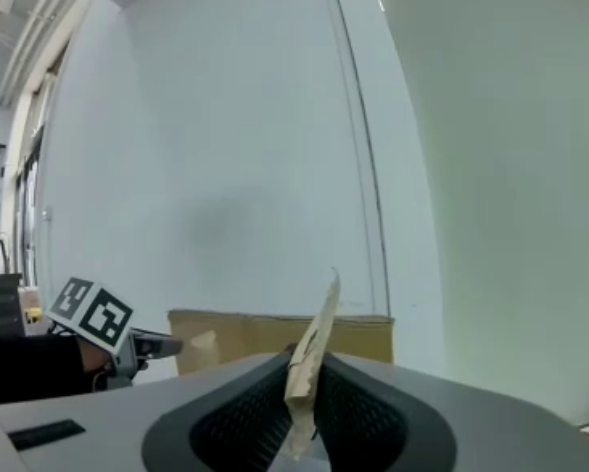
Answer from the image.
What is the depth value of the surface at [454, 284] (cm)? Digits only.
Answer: 43.5
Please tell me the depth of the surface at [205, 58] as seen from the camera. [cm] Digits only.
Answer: 66.9
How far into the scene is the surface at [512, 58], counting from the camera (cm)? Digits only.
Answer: 35.7
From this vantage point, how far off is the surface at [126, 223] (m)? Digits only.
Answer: 0.806
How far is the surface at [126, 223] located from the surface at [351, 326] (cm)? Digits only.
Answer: 84.2
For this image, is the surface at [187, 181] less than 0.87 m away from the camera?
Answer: yes
